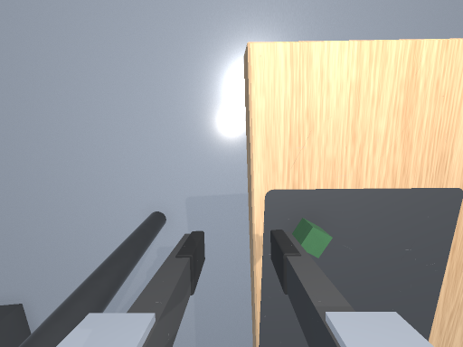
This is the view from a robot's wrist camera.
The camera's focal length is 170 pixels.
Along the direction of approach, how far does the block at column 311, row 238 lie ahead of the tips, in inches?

Close to 0.8in.

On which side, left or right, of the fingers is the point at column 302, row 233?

Easy: right.

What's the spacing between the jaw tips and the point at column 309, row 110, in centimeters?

13.7cm in a straight line.

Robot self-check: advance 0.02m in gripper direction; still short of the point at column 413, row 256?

Yep.

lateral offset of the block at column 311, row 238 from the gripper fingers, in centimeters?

From here, 6.9cm to the right.

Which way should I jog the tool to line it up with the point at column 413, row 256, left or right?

Right!

